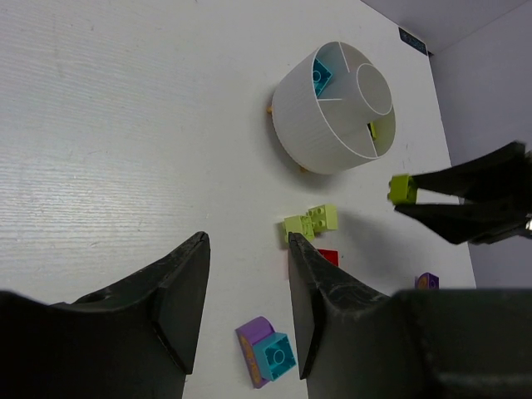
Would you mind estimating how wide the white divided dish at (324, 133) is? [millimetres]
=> 141 mm
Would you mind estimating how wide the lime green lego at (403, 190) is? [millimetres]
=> 30 mm
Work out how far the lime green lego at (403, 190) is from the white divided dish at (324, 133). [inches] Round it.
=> 5 in
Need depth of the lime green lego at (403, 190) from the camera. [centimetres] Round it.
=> 37 cm
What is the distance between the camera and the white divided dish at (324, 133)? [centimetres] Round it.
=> 35 cm
